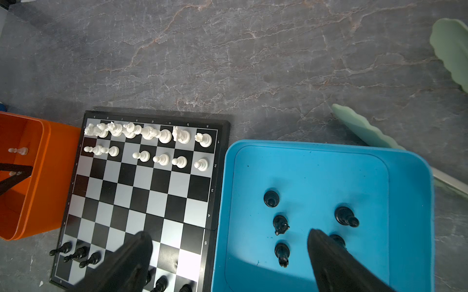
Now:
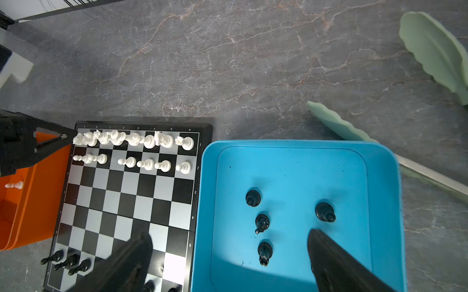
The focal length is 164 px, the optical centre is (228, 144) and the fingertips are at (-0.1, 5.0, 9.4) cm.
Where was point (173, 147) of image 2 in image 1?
[190, 143]
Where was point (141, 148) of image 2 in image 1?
[156, 142]
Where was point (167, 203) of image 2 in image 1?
[183, 200]
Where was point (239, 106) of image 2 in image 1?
[258, 104]
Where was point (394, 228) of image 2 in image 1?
[423, 236]
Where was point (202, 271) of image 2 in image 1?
[219, 269]
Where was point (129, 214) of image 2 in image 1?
[142, 209]
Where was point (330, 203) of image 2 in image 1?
[350, 207]
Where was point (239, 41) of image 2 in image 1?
[261, 37]
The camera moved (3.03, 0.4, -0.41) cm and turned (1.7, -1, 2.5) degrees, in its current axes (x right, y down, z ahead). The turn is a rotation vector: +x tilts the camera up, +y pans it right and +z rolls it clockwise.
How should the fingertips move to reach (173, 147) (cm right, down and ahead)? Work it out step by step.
In image 1: (190, 143)
Lens distortion: small
Corrected for the turn = (190, 143) rotated by (-1.7, 1, -2.5) degrees = (193, 149)
Shift in x = 193 − 173 = 20 px
Pixels from centre = 193 − 228 = -35 px
Depth = (focal length × move right − pixels from centre × move ahead) / shift = (164 × 3.03 − (-35) × (-0.41)) / 20 = (496.92 − 14.35) / 20 = 482.57 / 20 = 24.1 cm
Right of the camera = (x − centre x) × depth / focal length = (173 − 228) × 24.1 / 164 = -8.1 cm
Down from the camera = (y − centre y) × depth / focal length = (147 − 144) × 24.1 / 164 = 0.4 cm
Offset = (right, down, depth) − fingertips = (-8.1, 0.4, 24.1) − (-0.1, 5.0, 9.4) = (-8.0, -4.6, 14.7) cm
Between the fingers? no
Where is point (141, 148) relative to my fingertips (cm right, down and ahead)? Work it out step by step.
In image 1: (156, 142)
Lens distortion: small
Corrected for the turn = (156, 142) rotated by (-1.7, 1, -2.5) degrees = (159, 150)
Shift in x = 159 − 141 = 18 px
Pixels from centre = 159 − 228 = -69 px
Depth = (focal length × move right − pixels from centre × move ahead) / shift = (164 × 3.03 − (-69) × (-0.41)) / 18 = (496.92 − 28.29) / 18 = 468.63 / 18 = 26.0 cm
Right of the camera = (x − centre x) × depth / focal length = (141 − 228) × 26.0 / 164 = -13.8 cm
Down from the camera = (y − centre y) × depth / focal length = (148 − 144) × 26.0 / 164 = 0.6 cm
Offset = (right, down, depth) − fingertips = (-13.8, 0.6, 26.0) − (-0.1, 5.0, 9.4) = (-13.7, -4.4, 16.6) cm
Between the fingers? no
